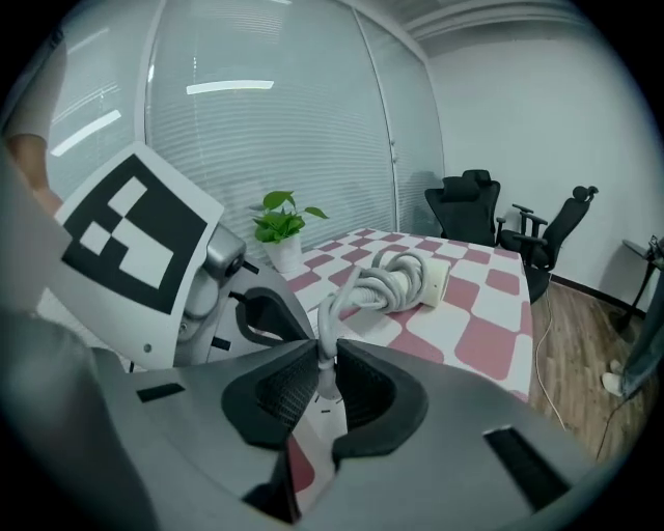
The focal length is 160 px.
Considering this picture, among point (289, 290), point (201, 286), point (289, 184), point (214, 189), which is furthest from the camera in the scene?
point (289, 184)

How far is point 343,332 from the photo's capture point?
175 millimetres

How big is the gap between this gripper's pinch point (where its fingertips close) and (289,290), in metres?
0.06

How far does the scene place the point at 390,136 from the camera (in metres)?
0.74

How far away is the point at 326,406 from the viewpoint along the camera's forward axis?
4.10 inches

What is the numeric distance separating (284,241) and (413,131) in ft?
4.12

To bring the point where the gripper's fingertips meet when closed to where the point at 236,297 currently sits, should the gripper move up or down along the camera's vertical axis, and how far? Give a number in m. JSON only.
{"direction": "up", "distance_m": 0.027}

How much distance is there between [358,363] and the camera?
0.07 meters

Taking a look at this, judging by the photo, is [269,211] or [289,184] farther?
[289,184]

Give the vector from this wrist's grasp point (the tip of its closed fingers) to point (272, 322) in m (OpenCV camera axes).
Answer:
(-0.053, 0.006, 0.037)

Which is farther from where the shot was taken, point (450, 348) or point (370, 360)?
point (450, 348)

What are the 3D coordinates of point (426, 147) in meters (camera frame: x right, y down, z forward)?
(0.793, -0.969, 1.026)

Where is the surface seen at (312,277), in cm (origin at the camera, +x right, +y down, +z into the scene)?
(-4.9, 3.7, 37.7)

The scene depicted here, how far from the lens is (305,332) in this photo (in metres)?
0.14

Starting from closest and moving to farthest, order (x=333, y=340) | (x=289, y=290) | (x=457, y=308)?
(x=333, y=340) < (x=289, y=290) < (x=457, y=308)

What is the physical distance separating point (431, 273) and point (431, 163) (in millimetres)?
1475

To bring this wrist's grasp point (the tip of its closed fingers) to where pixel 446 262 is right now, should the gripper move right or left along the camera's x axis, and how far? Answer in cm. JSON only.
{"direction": "right", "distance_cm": 17.5}

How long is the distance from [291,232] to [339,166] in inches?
17.04

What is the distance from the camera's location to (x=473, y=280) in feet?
0.80

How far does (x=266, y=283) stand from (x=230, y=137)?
531 mm

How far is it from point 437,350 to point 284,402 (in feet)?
0.58

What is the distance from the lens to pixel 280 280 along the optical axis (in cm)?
14.1

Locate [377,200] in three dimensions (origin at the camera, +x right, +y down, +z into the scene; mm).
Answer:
(241, -336, 802)

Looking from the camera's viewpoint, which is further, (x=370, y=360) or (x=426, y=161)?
(x=426, y=161)

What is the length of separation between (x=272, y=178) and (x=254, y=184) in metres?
0.06

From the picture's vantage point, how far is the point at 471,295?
8.40 inches

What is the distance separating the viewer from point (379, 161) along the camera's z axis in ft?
2.43
